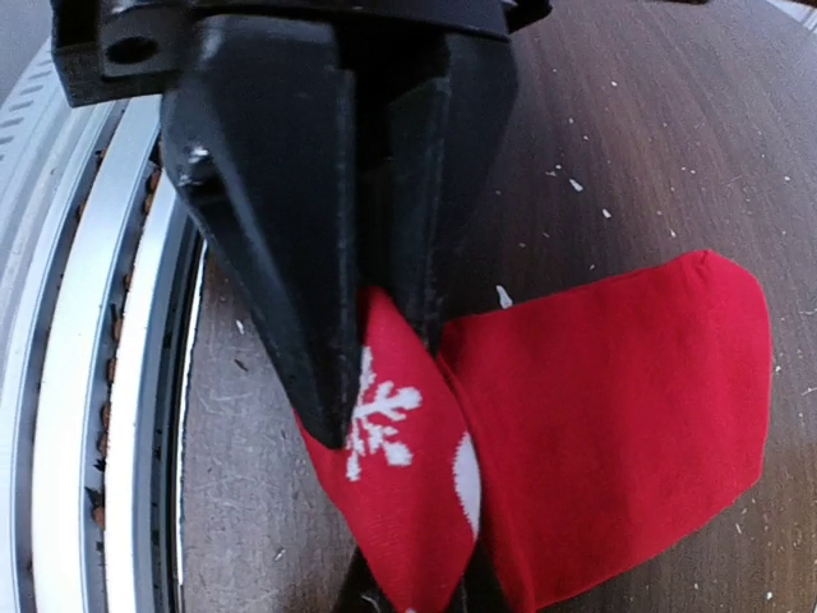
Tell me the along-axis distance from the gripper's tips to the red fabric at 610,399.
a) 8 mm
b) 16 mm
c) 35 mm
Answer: c) 35 mm
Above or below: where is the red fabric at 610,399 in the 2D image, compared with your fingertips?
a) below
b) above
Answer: b) above
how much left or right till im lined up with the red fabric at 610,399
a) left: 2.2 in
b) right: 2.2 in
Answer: b) right: 2.2 in
